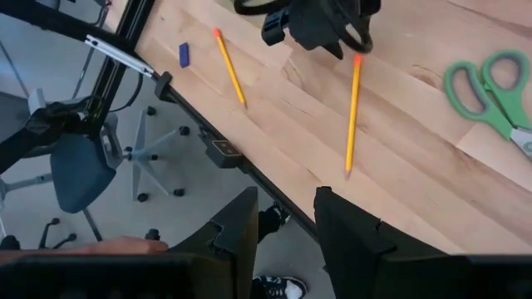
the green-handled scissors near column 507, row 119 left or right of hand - right
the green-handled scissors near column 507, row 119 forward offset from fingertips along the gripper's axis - 18.8 centimetres
